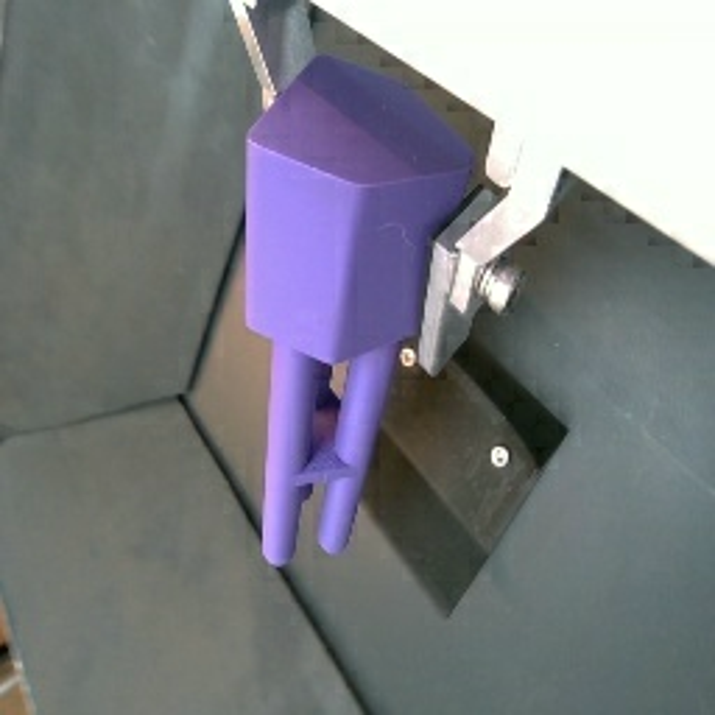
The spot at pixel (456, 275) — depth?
10.3 cm
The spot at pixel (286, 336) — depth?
12.1 cm
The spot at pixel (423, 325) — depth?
12.2 cm
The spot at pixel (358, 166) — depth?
10.0 cm
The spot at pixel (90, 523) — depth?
41.6 cm
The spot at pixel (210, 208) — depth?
38.7 cm
